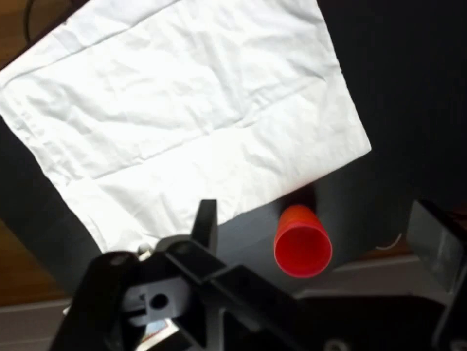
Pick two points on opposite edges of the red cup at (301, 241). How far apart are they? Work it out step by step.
Actual size ≈ 7.9 cm
Endpoints: (274, 241), (330, 241)
Apparent size = 330 − 274 = 56 px
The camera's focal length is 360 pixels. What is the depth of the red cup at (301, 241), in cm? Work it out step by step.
Distance = focal length × actual size ÷ apparent size = 360 × 7.9 ÷ 56 = 50.8 cm
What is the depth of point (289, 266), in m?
0.491
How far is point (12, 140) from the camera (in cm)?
55.9
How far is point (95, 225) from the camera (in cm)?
58.4
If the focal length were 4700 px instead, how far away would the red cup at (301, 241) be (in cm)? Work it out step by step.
Distance = focal length × actual size ÷ apparent size = 4700 × 7.9 ÷ 56 = 663.0 cm
